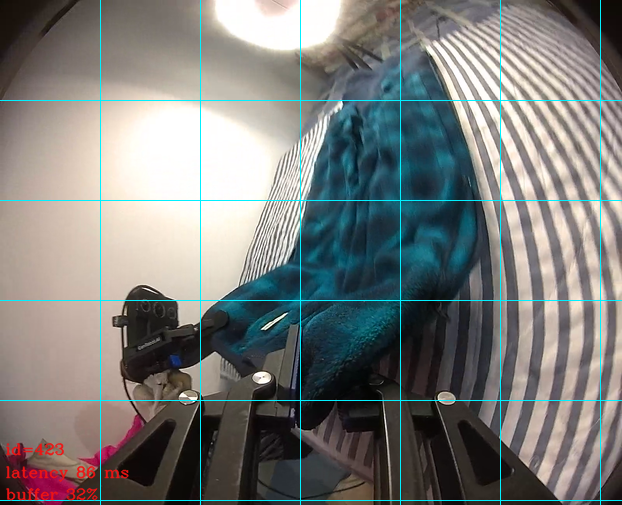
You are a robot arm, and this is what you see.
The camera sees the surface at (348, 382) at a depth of 0.079 m.
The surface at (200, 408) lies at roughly 0.060 m from the camera.
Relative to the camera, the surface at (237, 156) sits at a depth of 0.695 m.
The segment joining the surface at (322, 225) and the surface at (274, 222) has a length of 0.273 m.
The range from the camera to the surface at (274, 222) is 0.586 m.
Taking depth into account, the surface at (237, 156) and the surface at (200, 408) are 0.782 m apart.
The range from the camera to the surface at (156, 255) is 0.545 m.
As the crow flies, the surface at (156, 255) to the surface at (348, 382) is 0.641 m.
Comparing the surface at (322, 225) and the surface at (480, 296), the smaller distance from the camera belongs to the surface at (480, 296).
